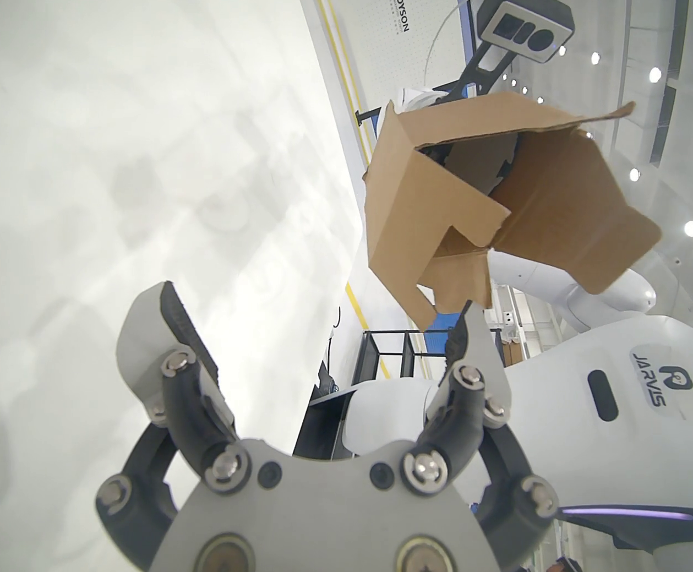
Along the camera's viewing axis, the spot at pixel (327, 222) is 55 cm out.
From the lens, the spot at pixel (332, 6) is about 222 cm away.
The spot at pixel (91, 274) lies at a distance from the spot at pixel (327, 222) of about 43 cm.
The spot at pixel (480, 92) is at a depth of 26 cm.
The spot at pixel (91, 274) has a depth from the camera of 16 cm.
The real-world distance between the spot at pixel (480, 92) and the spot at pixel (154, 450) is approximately 37 cm.
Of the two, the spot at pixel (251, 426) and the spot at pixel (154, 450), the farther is the spot at pixel (251, 426).
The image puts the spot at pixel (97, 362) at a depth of 16 cm.
